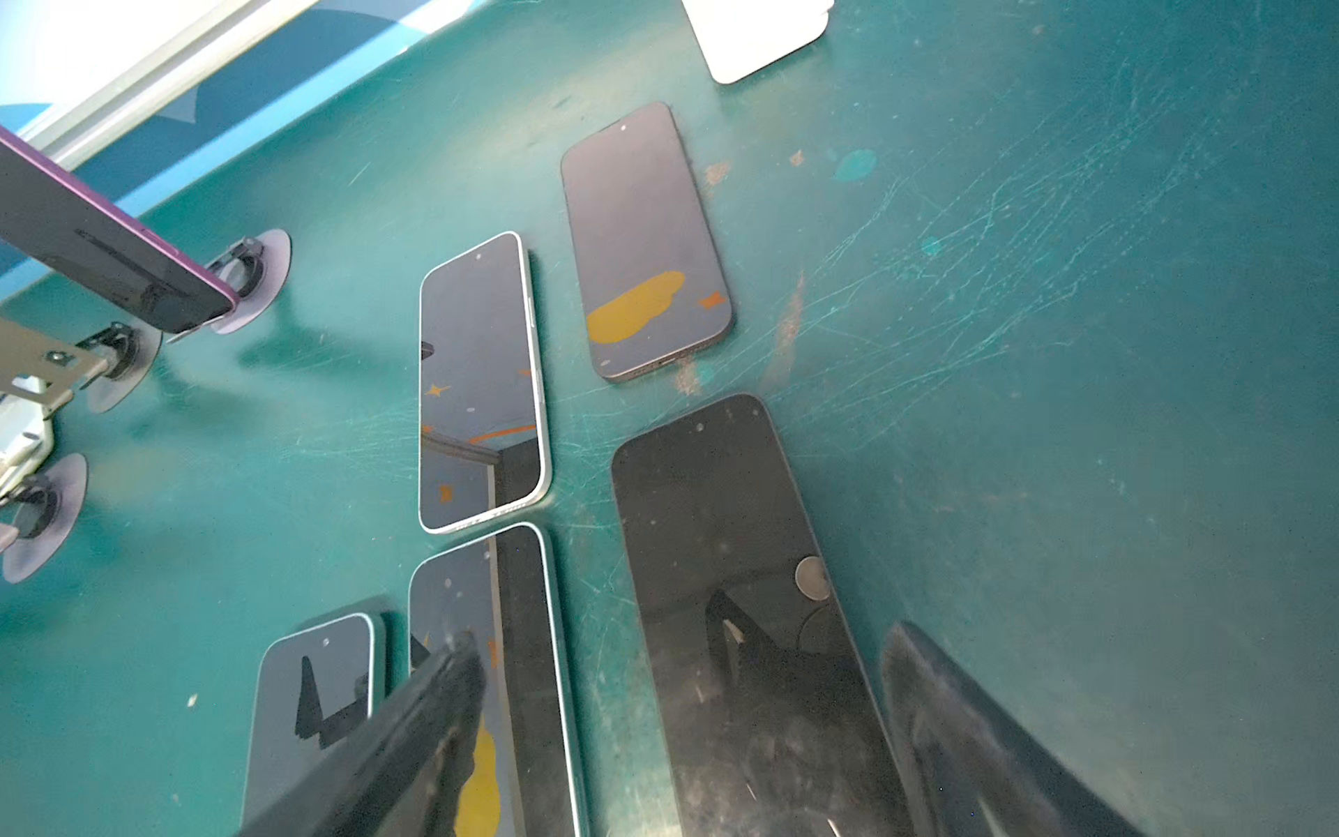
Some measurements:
the black phone @ <657, 306> breadth:
7.1 centimetres
depth of the phone stand @ <253, 266>:
36.0 centimetres
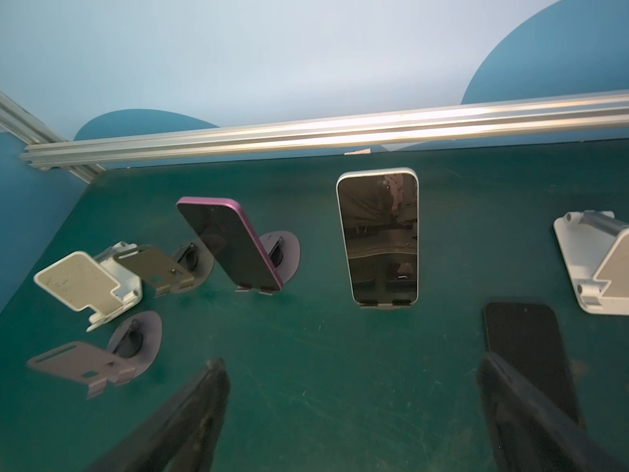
the silver phone @ <378, 195> breadth:
7.0 centimetres
depth of the silver phone @ <378, 195>:
23.3 centimetres
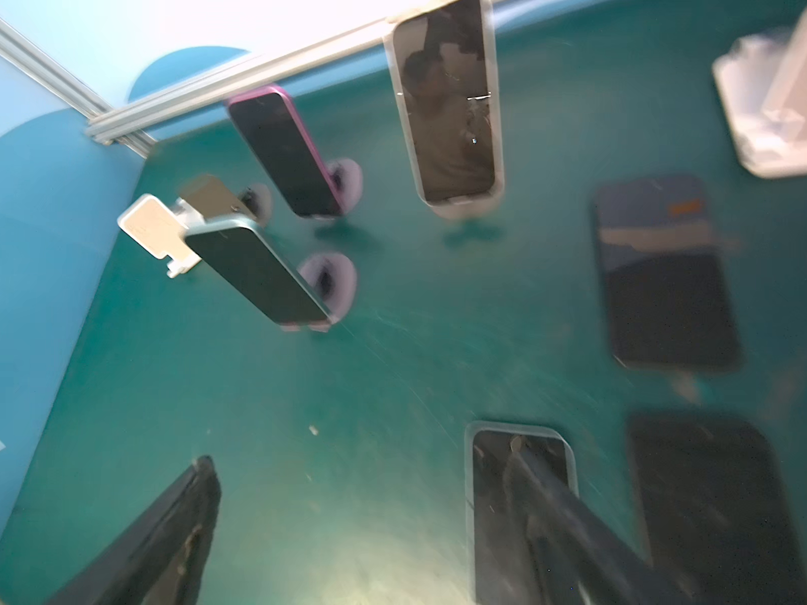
depth of the silver phone @ <229, 242>:
25.3 centimetres
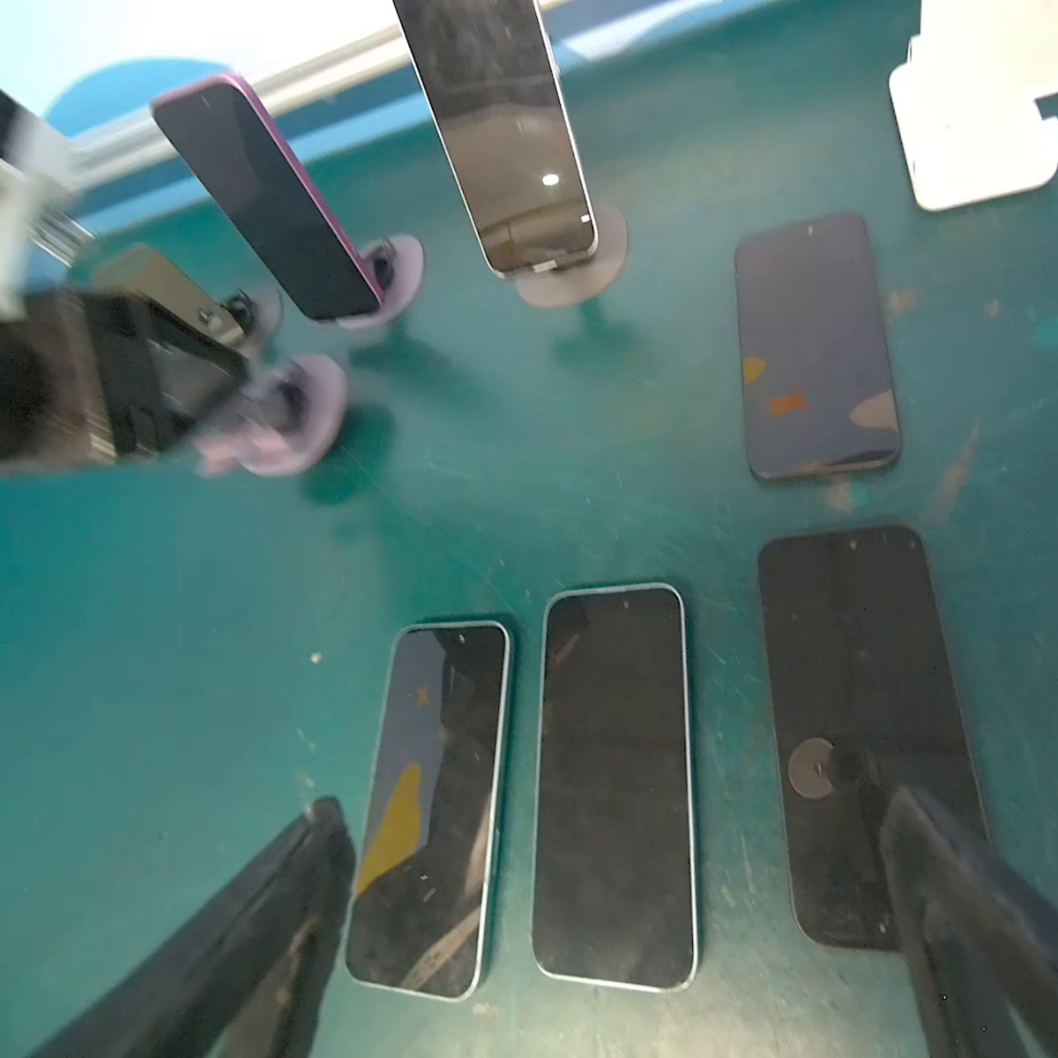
depth of the silver phone @ <474, 41>:
29.7 centimetres
